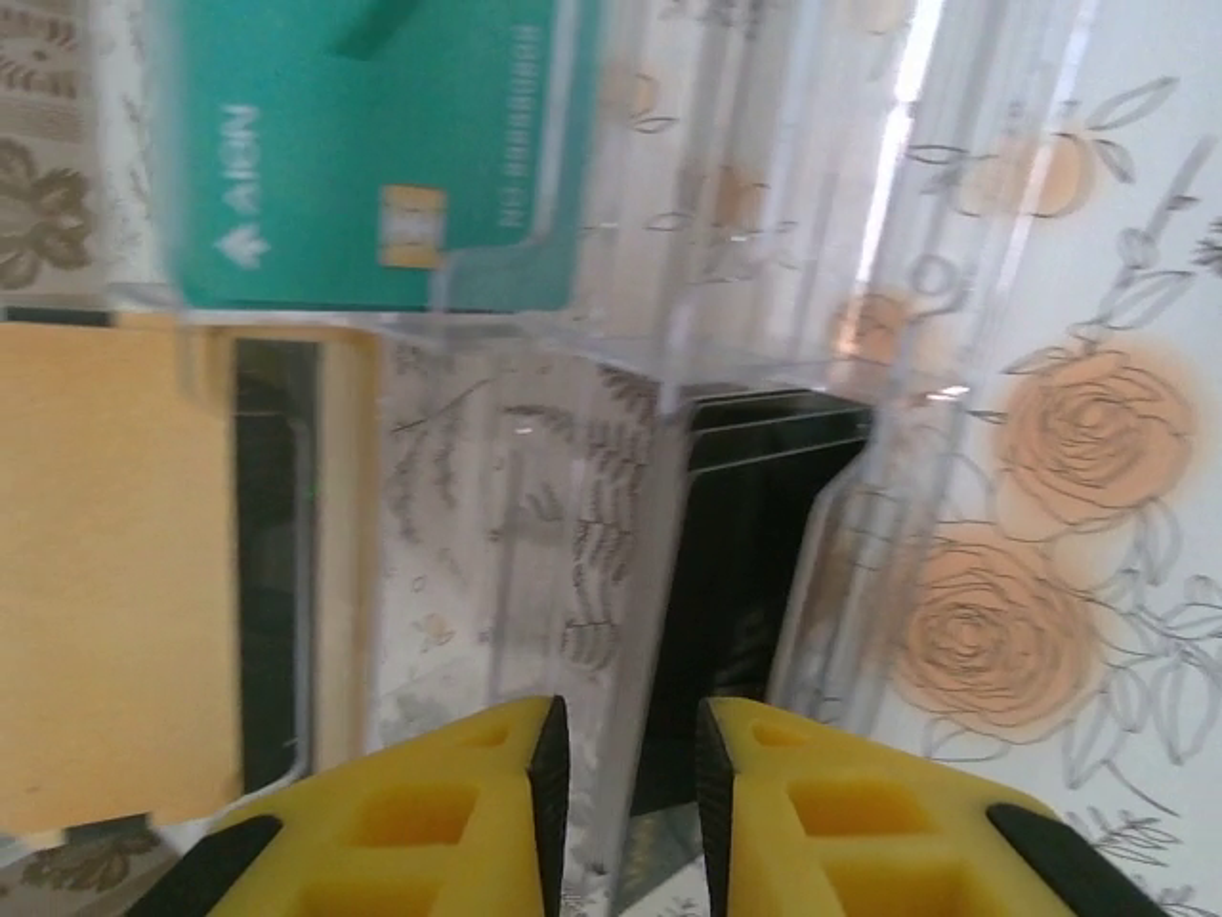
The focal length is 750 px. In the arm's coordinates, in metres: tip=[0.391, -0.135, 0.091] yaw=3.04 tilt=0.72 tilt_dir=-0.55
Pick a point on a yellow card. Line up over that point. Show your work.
Yellow card: at (134, 574)
Where the gripper would land: (784, 628)
Gap right in the picture ≈ -0.066 m
Gap up in the picture ≈ 0.016 m
Picture right, in the arm's axes = (cos(yaw), sin(yaw)) = (cos(3.04), sin(3.04)) = (-0.995, 0.101)
Picture up, in the arm's axes = (-sin(yaw), cos(yaw)) = (-0.101, -0.995)
Move = gap right × picture right + gap up × picture up = -0.066 × (-0.995, 0.101) + 0.016 × (-0.101, -0.995) = (0.064, -0.023) m
Goal = tip + move = (0.391, -0.135) + (0.064, -0.023) = (0.455, -0.158) m
Distance to move = √(0.064² + (-0.023)²) = 0.068 m
Already lined up (within 0.02 m)? 0.068 ≥ 0.02, so no
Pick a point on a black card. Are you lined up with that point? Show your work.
Black card: at (745, 554)
Where the gripper would land: (784, 628)
Gap right in the picture ≈ -0.002 m
Gap up in the picture ≈ 0.015 m
Picture right, in the arm's axes = (cos(yaw), sin(yaw)) = (cos(3.04), sin(3.04)) = (-0.995, 0.101)
Picture up, in the arm's axes = (-sin(yaw), cos(yaw)) = (-0.101, -0.995)
Move = gap right × picture right + gap up × picture up = -0.002 × (-0.995, 0.101) + 0.015 × (-0.101, -0.995) = (0.000, -0.015) m
Goal = tip + move = (0.391, -0.135) + (0.000, -0.015) = (0.391, -0.150) m
Distance to move = √(0.000² + (-0.015)²) = 0.015 m
Lined up (within 0.02 m)? 0.015 < 0.02, so yes
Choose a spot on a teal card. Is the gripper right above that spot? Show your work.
Teal card: at (363, 153)
Where the gripper would land: (784, 628)
Gap right in the picture ≈ -0.033 m
Gap up in the picture ≈ 0.072 m
Picture right, in the arm's axes = (cos(yaw), sin(yaw)) = (cos(3.04), sin(3.04)) = (-0.995, 0.101)
Picture up, in the arm's axes = (-sin(yaw), cos(yaw)) = (-0.101, -0.995)
Move = gap right × picture right + gap up × picture up = -0.033 × (-0.995, 0.101) + 0.072 × (-0.101, -0.995) = (0.026, -0.075) m
Goal = tip + move = (0.391, -0.135) + (0.026, -0.075) = (0.417, -0.210) m
Distance to move = √(0.026² + (-0.075)²) = 0.079 m
Lined up (within 0.02 m)? 0.079 ≥ 0.02, so no
